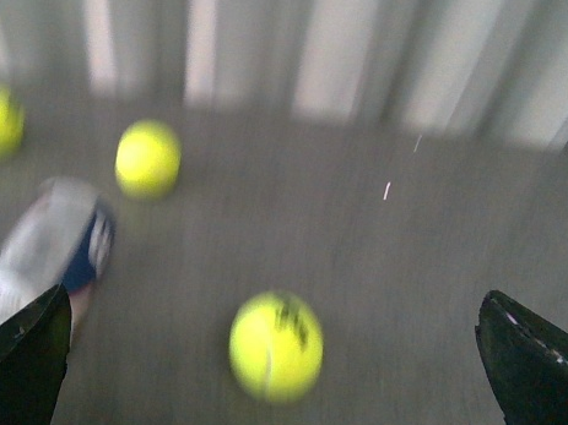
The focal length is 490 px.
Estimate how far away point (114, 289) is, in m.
0.424
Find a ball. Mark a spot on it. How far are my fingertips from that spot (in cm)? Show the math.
Where the fingertips would meet: pixel (264, 301), depth ≈ 10.0 cm
Ball: pixel (276, 344), depth ≈ 32.8 cm
Forward = object depth − fingertip depth = 32.8 − 10.0 = 22.8 cm
Right of the fingertips ≈ 2.6 cm
Down from the fingertips ≈ 8.0 cm
Distance = √(forward² + right² + down²) = √(22.8² + 2.6² + 8.0²) = 24.3 cm
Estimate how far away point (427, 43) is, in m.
0.645
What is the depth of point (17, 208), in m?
0.496
